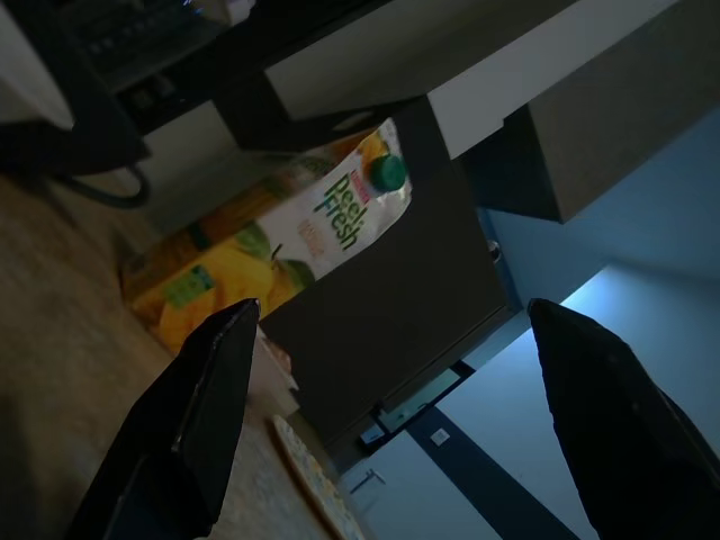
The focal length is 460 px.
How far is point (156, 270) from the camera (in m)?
0.299
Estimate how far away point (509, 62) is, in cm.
100.2
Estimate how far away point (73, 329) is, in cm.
18.0
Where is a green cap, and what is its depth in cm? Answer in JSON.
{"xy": [388, 173], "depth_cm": 35.8}
